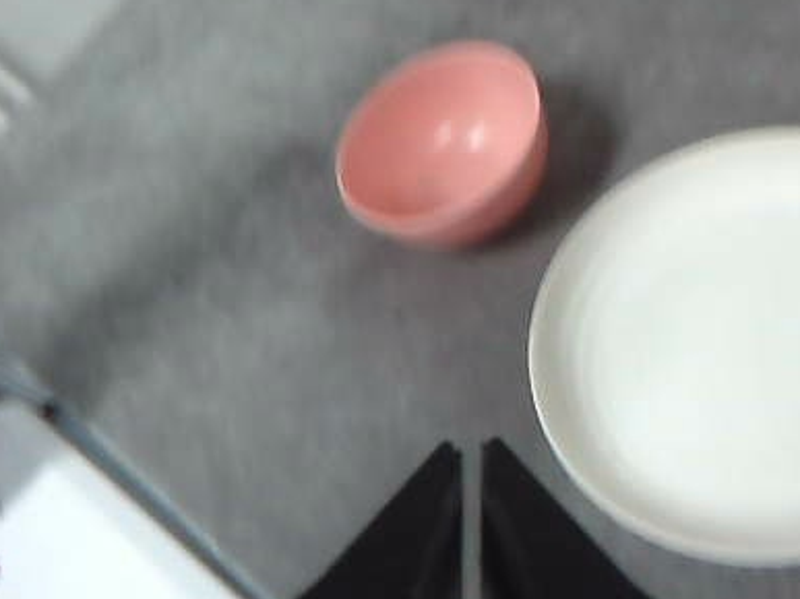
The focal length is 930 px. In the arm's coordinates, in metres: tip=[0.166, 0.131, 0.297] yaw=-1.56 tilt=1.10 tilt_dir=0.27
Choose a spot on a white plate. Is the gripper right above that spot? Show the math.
White plate: at (778, 329)
Spot straight below the gripper: below the picture
Gap right in the picture ~ 0.019 m
Gap up in the picture ~ 0.174 m
Picture right, in the arm's axes = (cos(yaw), sin(yaw)) = (cos(-1.56), sin(-1.56)) = (0.011, -1.000)
Picture up, in the arm's axes = (-sin(yaw), cos(yaw)) = (1.000, 0.011)
Move = gap right * picture right + gap up * picture up = 0.019 * (0.011, -1.000) + 0.174 * (1.000, 0.011) = (0.174, -0.017) m
Target = tip + move = (0.166, 0.131) + (0.174, -0.017) = (0.340, 0.114) m
Length of the move = sqrt(0.174**2 + (-0.017)**2) = 0.175 m
Lined up (within 0.02 m)? 0.175 >= 0.02, so no
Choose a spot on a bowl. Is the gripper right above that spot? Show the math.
Bowl: at (443, 147)
Spot straight below the gripper: below the picture
Gap right in the picture ~ -0.139 m
Gap up in the picture ~ 0.335 m
Picture right, in the arm's axes = (cos(yaw), sin(yaw)) = (cos(-1.56), sin(-1.56)) = (0.011, -1.000)
Picture up, in the arm's axes = (-sin(yaw), cos(yaw)) = (1.000, 0.011)
Move = gap right * picture right + gap up * picture up = -0.139 * (0.011, -1.000) + 0.335 * (1.000, 0.011) = (0.333, 0.143) m
Target = tip + move = (0.166, 0.131) + (0.333, 0.143) = (0.499, 0.274) m
Length of the move = sqrt(0.333**2 + 0.143**2) = 0.362 m
Lined up (within 0.02 m)? 0.362 >= 0.02, so no
